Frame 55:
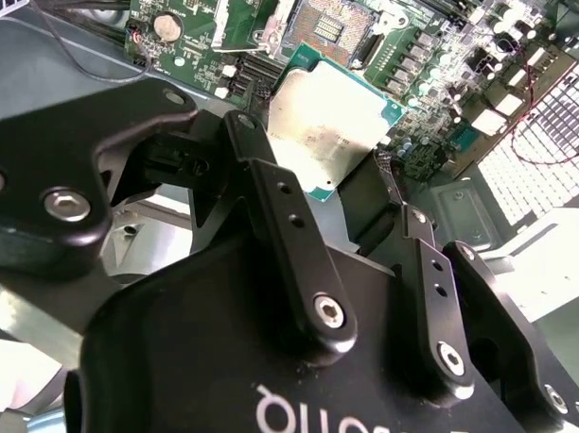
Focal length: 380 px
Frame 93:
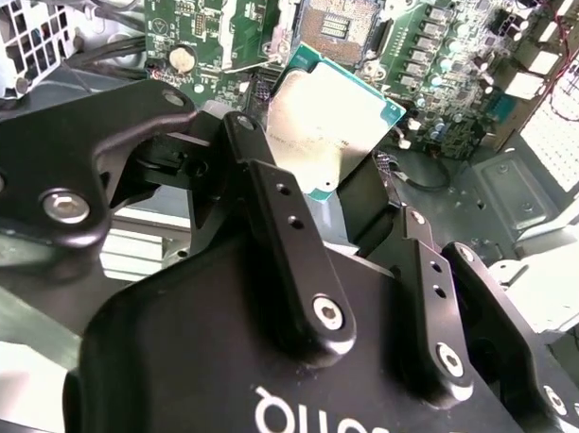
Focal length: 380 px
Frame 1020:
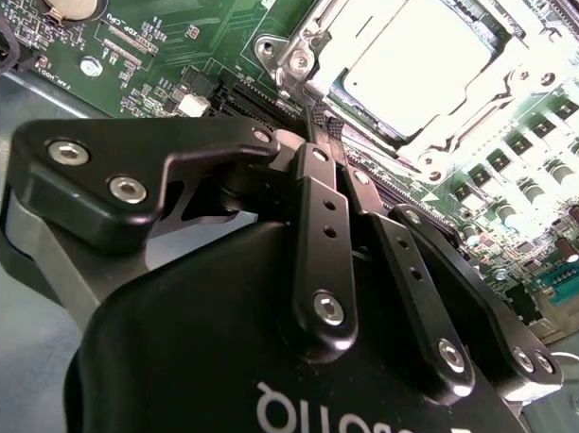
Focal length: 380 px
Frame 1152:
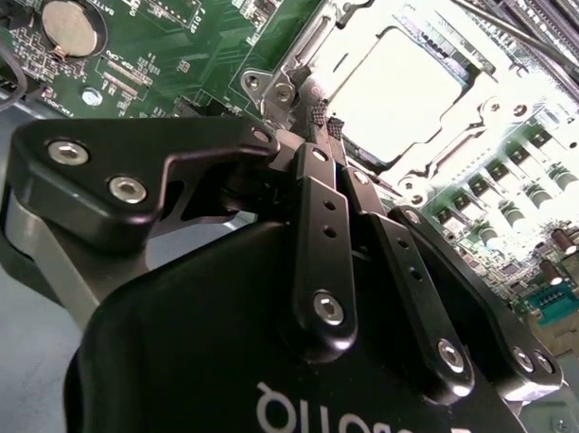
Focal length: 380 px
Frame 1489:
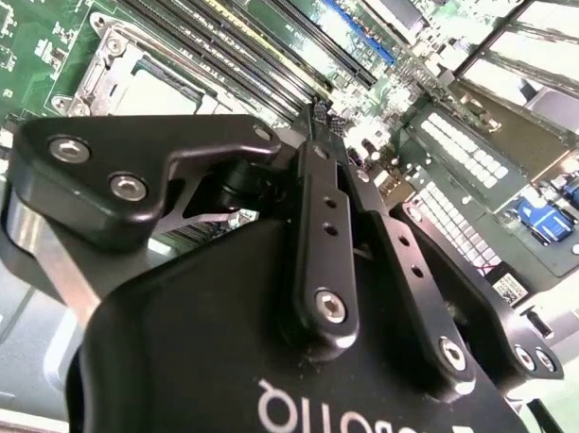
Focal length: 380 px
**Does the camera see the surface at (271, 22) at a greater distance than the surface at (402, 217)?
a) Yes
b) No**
a

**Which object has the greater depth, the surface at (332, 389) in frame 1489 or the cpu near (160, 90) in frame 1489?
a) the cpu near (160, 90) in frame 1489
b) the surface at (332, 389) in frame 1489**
a

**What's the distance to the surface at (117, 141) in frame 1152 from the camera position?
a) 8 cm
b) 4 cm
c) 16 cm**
a

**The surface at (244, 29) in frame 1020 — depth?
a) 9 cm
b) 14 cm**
b

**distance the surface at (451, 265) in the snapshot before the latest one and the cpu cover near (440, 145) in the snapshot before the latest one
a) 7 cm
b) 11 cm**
a

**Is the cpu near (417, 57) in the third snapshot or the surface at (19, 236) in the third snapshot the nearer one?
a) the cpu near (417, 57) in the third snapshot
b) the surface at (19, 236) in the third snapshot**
b

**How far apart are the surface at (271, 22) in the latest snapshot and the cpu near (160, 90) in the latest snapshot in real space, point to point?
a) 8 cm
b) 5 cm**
a

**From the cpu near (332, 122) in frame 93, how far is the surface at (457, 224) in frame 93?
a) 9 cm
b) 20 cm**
b

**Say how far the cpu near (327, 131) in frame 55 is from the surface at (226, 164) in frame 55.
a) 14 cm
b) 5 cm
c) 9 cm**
b

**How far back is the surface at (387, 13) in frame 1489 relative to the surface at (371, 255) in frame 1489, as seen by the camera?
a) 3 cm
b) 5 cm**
b

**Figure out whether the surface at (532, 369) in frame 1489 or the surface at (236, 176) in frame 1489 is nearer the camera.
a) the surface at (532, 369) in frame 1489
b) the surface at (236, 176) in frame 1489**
a

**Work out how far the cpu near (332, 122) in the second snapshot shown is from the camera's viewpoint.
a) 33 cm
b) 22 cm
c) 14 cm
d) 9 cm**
c

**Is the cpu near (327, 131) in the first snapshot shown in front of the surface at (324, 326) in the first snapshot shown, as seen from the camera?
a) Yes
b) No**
b

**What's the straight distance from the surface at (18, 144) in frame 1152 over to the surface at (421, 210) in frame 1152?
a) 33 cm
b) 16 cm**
b

